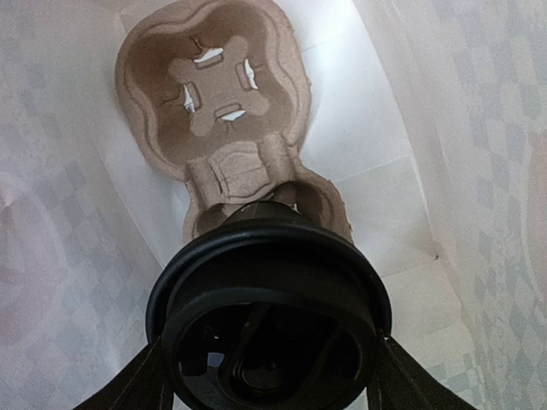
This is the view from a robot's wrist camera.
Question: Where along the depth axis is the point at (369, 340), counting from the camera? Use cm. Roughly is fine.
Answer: 8

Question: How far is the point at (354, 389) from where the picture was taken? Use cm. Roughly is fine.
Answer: 8

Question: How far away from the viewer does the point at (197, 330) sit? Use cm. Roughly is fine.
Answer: 8

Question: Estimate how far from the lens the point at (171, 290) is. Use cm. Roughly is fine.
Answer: 9

